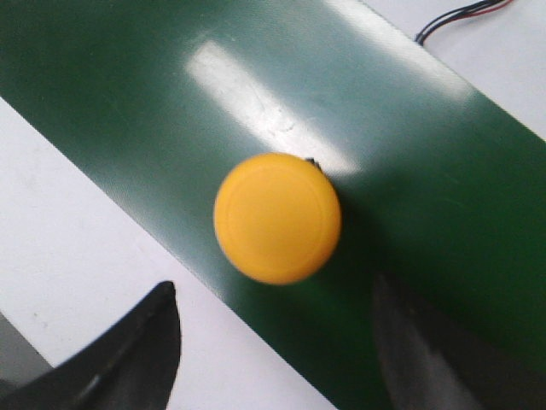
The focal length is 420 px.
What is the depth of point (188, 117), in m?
0.205
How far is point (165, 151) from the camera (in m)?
0.207
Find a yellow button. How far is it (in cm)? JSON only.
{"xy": [277, 213], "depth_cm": 12.0}
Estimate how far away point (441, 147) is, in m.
0.185
